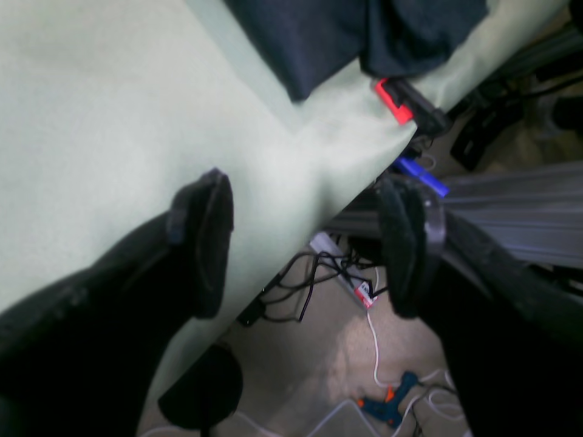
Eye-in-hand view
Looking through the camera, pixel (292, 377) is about 977 mm away.
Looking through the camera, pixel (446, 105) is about 237 mm away.
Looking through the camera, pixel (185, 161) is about 186 mm away.
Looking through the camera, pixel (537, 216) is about 238 mm away.
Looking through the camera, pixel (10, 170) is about 164 mm away.
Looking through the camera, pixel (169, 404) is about 871 mm away.
